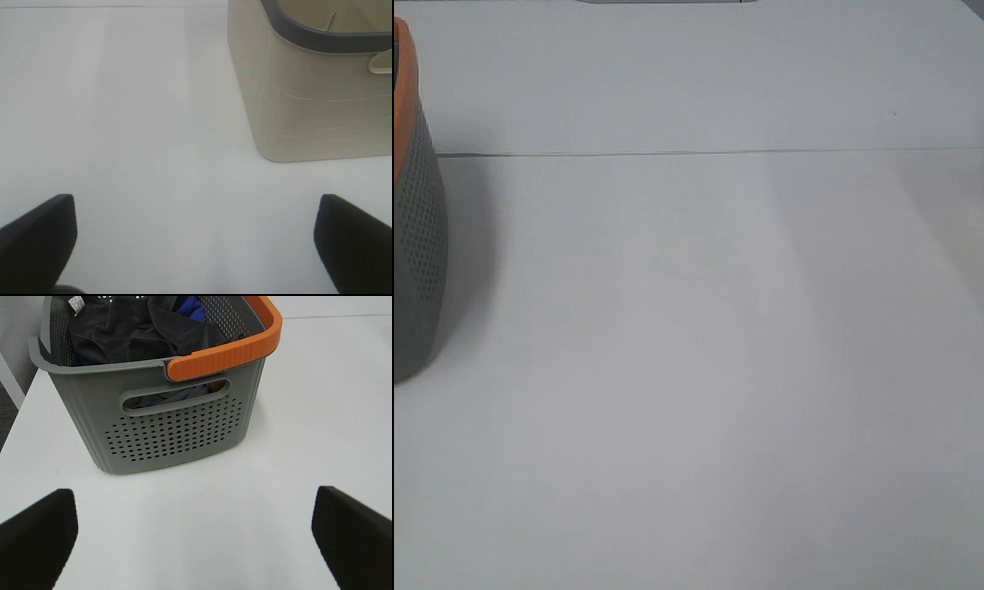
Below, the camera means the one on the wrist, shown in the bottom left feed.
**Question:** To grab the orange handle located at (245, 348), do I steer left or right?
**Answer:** Going by the photo, right.

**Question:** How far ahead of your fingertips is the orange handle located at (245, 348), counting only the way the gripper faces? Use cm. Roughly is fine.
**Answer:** Close to 21 cm.

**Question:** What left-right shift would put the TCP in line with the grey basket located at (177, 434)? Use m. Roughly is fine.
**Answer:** Close to 0.02 m to the left.

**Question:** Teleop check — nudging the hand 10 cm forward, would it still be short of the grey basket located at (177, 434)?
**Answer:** yep

